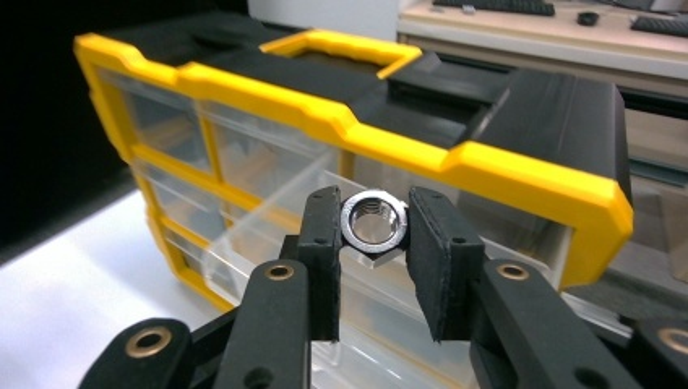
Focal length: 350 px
<question>Tell me which of the surface at column 249, row 370 and the silver hex nut near column 374, row 221 sits nearer to the lens.</question>
<answer>the surface at column 249, row 370</answer>
<question>I'd like the distance from the camera to the surface at column 477, row 132. In centimeters, please. No need to be exact.</question>
<answer>17 cm</answer>
<question>What's the depth to the surface at column 651, row 31? In centimeters, please. No need to be exact.</question>
<answer>113 cm</answer>
<question>For the surface at column 206, row 232 and the surface at column 255, row 226, whose distance to the camera is larger?</question>
<answer>the surface at column 206, row 232</answer>
<question>Report the point-to-point distance between the silver hex nut near column 374, row 221 and the surface at column 255, row 226. In centimeters, please. No need to be exact.</question>
<answer>6 cm</answer>
<question>What's the range from the camera to the surface at column 568, row 261? In centimeters, please. No need to be exact.</question>
<answer>15 cm</answer>
<question>Range to the surface at column 138, row 250? In centimeters, please. No need to be exact.</question>
<answer>52 cm</answer>
<question>Checking: how far is the surface at column 206, row 232 from the surface at column 138, row 250? In centimeters, please. No need to be exact.</question>
<answer>23 cm</answer>
